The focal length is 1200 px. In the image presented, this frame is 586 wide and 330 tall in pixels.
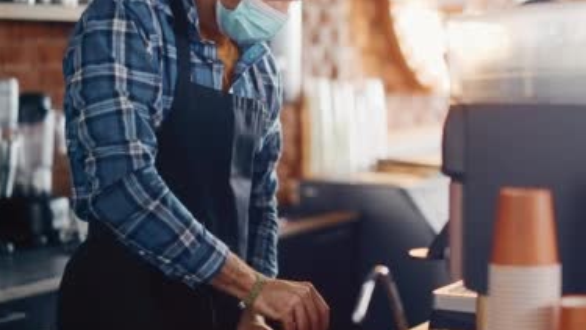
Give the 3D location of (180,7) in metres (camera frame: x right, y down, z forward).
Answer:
(-0.24, -0.33, 2.54)

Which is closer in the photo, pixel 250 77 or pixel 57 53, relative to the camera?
pixel 250 77

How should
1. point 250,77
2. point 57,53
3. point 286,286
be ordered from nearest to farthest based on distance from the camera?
point 286,286 → point 250,77 → point 57,53

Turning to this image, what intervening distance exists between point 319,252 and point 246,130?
1778 millimetres

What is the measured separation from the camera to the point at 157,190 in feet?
7.70

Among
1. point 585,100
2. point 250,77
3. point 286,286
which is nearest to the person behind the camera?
point 585,100

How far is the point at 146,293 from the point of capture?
254 cm

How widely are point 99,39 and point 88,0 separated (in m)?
1.52

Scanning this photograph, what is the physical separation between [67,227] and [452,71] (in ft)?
6.69

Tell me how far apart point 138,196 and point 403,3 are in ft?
11.0

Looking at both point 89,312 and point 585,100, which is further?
point 89,312

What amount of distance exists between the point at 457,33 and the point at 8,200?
214 centimetres

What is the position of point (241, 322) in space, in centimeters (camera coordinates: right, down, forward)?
(-10, 31, 240)

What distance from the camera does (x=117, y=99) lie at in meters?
2.34

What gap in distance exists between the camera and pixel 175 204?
93.2 inches

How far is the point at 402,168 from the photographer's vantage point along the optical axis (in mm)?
4882

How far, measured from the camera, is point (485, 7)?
6418 mm

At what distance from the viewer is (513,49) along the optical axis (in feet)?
5.74

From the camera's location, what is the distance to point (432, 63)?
5751 millimetres

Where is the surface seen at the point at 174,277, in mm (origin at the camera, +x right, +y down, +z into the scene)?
(-239, 227, 2447)

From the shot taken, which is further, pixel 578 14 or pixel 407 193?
pixel 407 193

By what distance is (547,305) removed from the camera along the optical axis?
1.46 m

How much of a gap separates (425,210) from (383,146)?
23.2 inches
